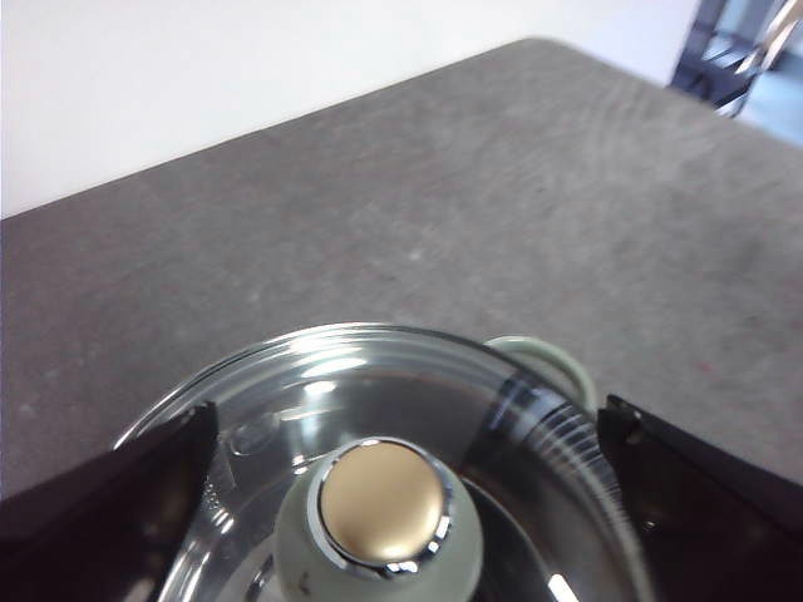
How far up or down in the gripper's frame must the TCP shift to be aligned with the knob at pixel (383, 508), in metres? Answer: 0.051 metres down
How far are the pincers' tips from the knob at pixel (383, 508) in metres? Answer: 0.059 metres
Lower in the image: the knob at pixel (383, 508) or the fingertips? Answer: the knob at pixel (383, 508)
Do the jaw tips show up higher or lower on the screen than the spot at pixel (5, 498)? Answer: higher
